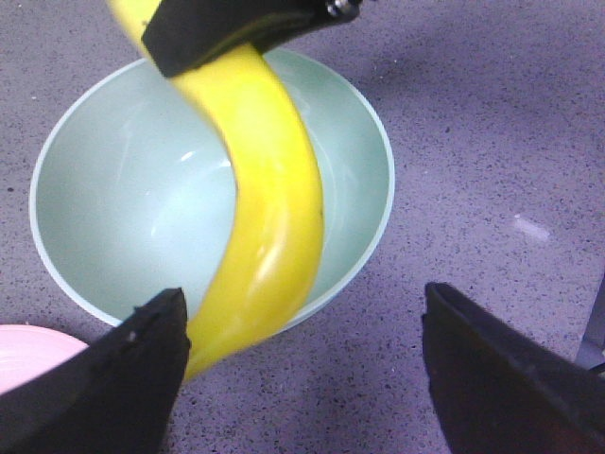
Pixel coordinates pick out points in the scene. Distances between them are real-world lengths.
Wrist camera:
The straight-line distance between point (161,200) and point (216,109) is 18 centimetres.
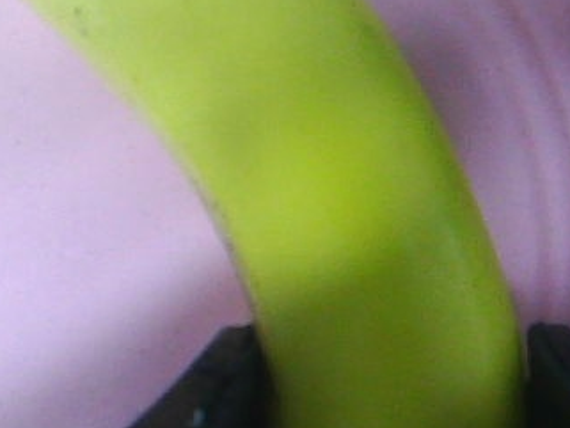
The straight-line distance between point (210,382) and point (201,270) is 5 centimetres.
